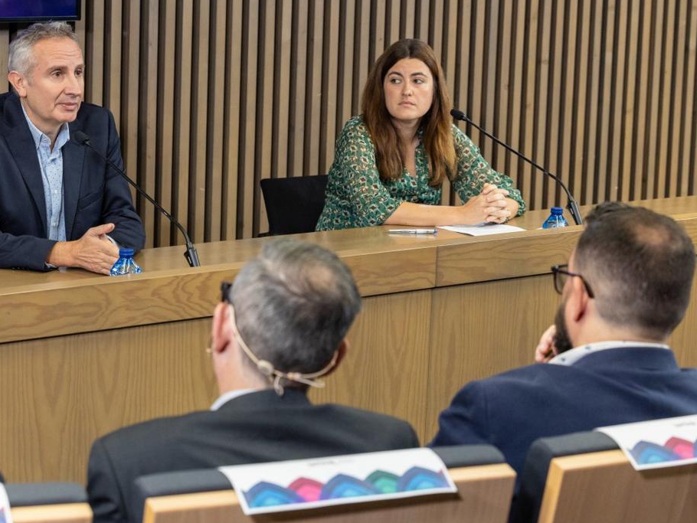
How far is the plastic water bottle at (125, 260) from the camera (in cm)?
302.3
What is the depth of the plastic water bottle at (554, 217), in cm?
390.4
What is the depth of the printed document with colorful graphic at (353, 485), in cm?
158.5
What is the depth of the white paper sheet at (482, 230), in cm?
374.2
